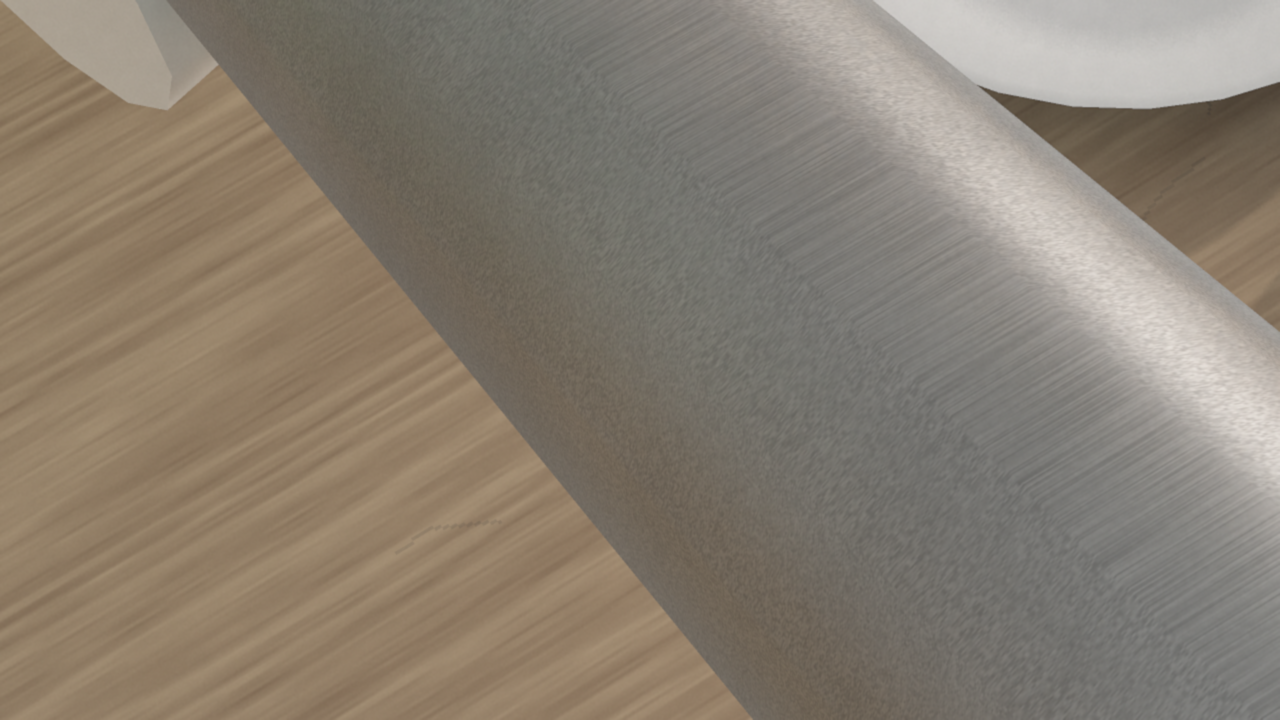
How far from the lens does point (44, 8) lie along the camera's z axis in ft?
1.790

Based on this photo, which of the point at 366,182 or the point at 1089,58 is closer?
the point at 366,182

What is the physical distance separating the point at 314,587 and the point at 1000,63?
182mm

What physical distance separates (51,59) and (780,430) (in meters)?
0.400

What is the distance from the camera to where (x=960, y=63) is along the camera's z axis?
66.6 cm

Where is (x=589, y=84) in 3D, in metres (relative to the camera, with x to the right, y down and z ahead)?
(-0.006, -0.032, 0.368)

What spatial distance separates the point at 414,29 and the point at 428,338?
0.275 m

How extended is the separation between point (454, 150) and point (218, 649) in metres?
0.281

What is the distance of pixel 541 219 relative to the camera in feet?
1.192

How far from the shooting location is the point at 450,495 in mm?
654

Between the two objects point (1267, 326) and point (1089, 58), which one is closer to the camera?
point (1267, 326)

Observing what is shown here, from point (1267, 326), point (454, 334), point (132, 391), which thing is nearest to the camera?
point (1267, 326)

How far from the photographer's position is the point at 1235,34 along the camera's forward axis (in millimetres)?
677

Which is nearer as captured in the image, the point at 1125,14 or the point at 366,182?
the point at 366,182

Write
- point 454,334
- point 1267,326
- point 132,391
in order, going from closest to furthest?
point 1267,326 < point 454,334 < point 132,391

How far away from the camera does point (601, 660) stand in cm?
64.2

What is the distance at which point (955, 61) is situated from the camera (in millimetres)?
667

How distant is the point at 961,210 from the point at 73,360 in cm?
36.6

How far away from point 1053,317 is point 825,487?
0.093ft

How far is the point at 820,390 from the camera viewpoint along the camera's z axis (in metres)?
0.321

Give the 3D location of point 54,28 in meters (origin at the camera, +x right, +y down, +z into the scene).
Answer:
(-0.103, -0.058, 0.551)

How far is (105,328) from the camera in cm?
66.6

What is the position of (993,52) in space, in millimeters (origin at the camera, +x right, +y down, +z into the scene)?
(75, -66, 672)
